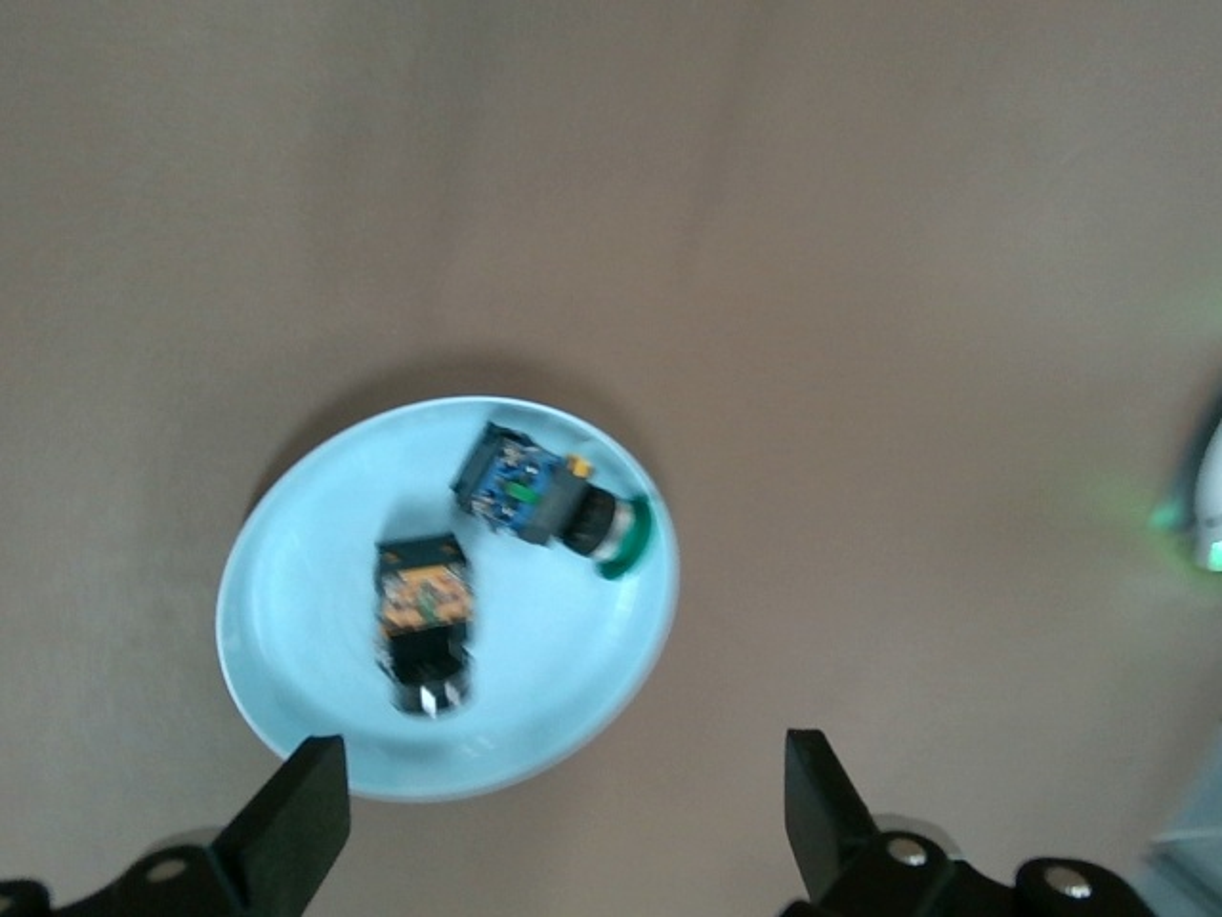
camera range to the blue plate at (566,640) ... 34.9 centimetres
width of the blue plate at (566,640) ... 18.6 centimetres
